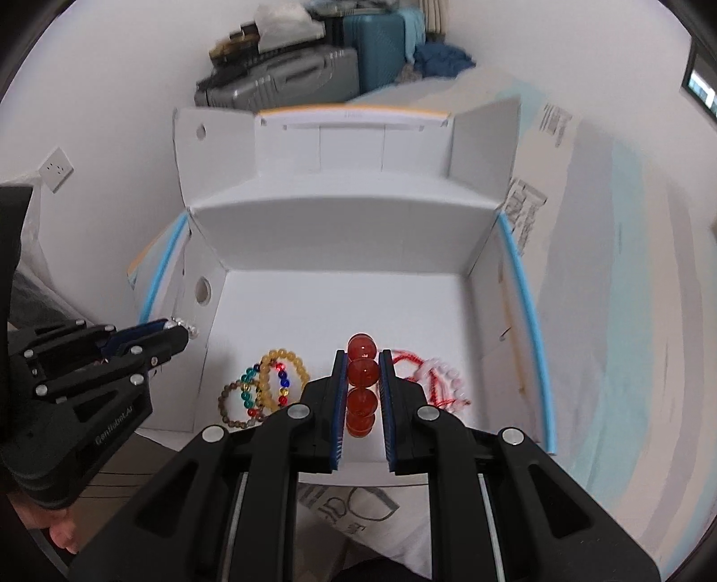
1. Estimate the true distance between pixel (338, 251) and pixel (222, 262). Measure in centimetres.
16.1 cm.
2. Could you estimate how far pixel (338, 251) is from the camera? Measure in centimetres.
31.4 cm.
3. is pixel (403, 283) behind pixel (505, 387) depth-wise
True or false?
True.
